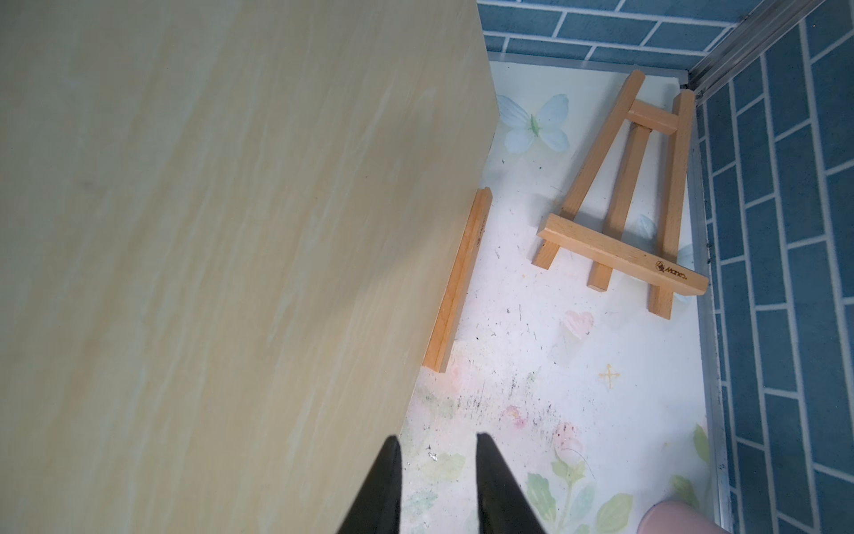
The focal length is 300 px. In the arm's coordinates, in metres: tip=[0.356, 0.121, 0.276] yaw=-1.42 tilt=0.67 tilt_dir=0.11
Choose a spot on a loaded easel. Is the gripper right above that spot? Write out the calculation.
Loaded easel: pixel (458, 277)
Where the gripper would land: (425, 371)
Error right in the picture ≈ 0.034 m
Error up in the picture ≈ 0.095 m
Picture right, in the arm's axes = (cos(yaw), sin(yaw)) = (cos(-1.42), sin(-1.42)) = (0.150, -0.989)
Picture up, in the arm's axes = (-sin(yaw), cos(yaw)) = (0.989, 0.150)
Move = error right × picture right + error up × picture up = 0.034 × (0.150, -0.989) + 0.095 × (0.989, 0.150) = (0.099, -0.019) m
Goal = tip + move = (0.356, 0.121) + (0.099, -0.019) = (0.455, 0.102) m
Length of the move = √(0.099² + (-0.019)²) = 0.101 m
Lined up (within 0.02 m)? 0.101 ≥ 0.02, so no
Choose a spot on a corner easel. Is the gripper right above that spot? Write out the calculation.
Corner easel: pixel (622, 199)
Where the gripper would land: (425, 371)
Error right in the picture ≈ 0.253 m
Error up in the picture ≈ 0.203 m
Picture right, in the arm's axes = (cos(yaw), sin(yaw)) = (cos(-1.42), sin(-1.42)) = (0.150, -0.989)
Picture up, in the arm's axes = (-sin(yaw), cos(yaw)) = (0.989, 0.150)
Move = error right × picture right + error up × picture up = 0.253 × (0.150, -0.989) + 0.203 × (0.989, 0.150) = (0.239, -0.220) m
Goal = tip + move = (0.356, 0.121) + (0.239, -0.220) = (0.595, -0.099) m
Length of the move = √(0.239² + (-0.220)²) = 0.325 m
Lined up (within 0.02 m)? 0.325 ≥ 0.02, so no
